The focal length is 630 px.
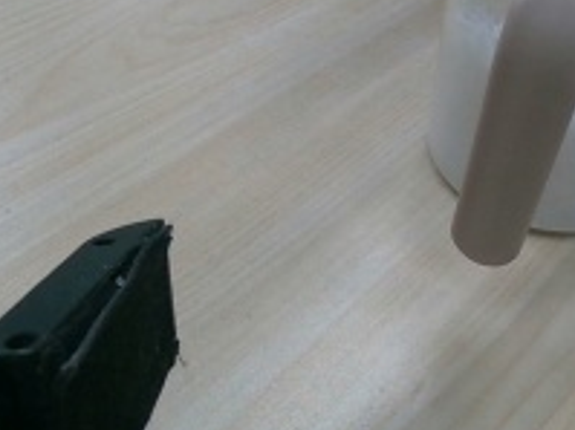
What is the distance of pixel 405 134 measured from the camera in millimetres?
215

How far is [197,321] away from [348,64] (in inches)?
4.79

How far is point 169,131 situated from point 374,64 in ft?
0.270

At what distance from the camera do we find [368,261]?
180 mm

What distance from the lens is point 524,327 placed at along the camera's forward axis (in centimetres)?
16.3

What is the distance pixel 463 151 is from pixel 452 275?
36 mm

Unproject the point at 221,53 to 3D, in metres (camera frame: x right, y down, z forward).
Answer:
(-0.025, -0.063, 0.249)

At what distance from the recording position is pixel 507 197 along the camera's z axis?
0.133 m

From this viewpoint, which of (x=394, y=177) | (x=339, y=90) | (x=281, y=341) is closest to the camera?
(x=281, y=341)

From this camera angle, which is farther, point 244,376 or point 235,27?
point 235,27

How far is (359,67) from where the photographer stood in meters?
0.240

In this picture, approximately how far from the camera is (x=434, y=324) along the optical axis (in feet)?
0.543

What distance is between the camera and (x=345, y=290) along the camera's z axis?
17.4 cm

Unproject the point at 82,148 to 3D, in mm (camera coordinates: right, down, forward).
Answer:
(-67, -22, 216)

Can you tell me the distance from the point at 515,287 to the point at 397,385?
0.046 metres

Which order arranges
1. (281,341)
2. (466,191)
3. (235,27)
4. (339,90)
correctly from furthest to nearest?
(235,27)
(339,90)
(281,341)
(466,191)

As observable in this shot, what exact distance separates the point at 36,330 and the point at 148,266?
2.2 centimetres

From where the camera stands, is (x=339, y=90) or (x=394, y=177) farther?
(x=339, y=90)

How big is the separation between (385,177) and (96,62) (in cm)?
12.2

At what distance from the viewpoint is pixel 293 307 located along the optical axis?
17.1 cm

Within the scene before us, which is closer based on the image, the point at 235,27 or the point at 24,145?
the point at 24,145

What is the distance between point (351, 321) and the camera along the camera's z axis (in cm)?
16.8

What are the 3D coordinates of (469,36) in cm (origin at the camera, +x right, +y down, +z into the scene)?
(4.7, -4.6, 15.6)
